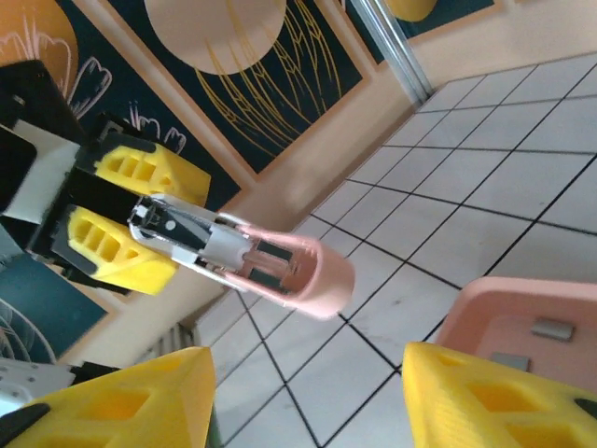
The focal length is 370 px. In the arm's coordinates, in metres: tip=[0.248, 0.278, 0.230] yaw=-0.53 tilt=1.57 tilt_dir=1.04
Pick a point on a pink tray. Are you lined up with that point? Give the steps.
Pink tray: at (494, 313)
Where the gripper would land if lowered vertically: below the image
Offset right in the image: about 0.054 m
Offset up in the image: about 0.177 m
Image right, in the arm's axes = (cos(yaw), sin(yaw)) = (cos(-0.53), sin(-0.53)) = (0.863, -0.506)
Image up, in the arm's axes = (-sin(yaw), cos(yaw)) = (0.506, 0.863)
Move = offset right * image right + offset up * image up = 0.054 * (0.863, -0.506) + 0.177 * (0.506, 0.863) = (0.136, 0.125) m
Target = tip + move = (0.248, 0.278) + (0.136, 0.125) = (0.384, 0.403) m
Distance to move = sqrt(0.136^2 + 0.125^2) = 0.185 m
Lined up (within 0.02 m)? 0.185 >= 0.02, so no
